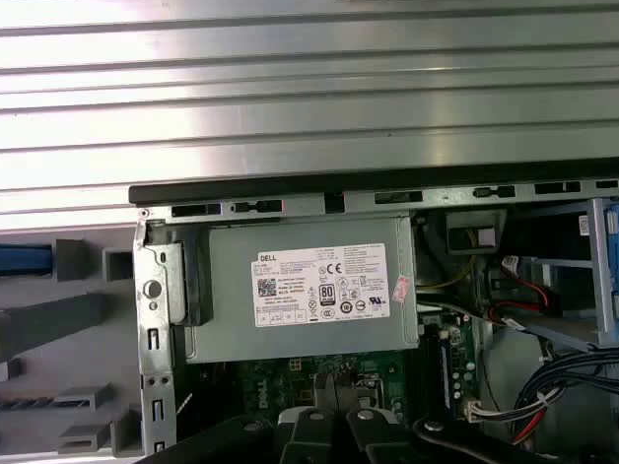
is point (570, 418) closer than 30 inches to the camera
Answer in JSON. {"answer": true}
From the camera's point of view, is point (57, 277) more than 6 inches away? Answer in JSON. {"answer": true}
Next: depth of point (256, 373) minus depth of point (146, 207). Measure in inches. Roughly is fine. Answer in JSON. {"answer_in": 6}
How far does the camera sit from point (502, 316) (inches)? Roughly is fine. Answer in JSON. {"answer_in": 12}
